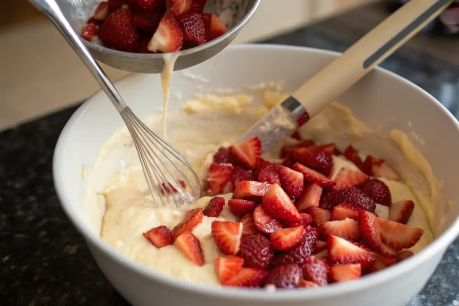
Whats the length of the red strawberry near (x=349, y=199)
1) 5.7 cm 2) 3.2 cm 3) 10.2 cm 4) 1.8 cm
2
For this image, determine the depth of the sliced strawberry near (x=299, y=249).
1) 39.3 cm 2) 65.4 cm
1
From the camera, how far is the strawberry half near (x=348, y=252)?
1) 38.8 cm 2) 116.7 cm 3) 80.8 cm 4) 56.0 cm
1
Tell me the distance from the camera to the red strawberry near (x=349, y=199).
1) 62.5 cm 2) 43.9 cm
2
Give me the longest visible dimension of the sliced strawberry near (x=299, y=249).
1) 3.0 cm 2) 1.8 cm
1
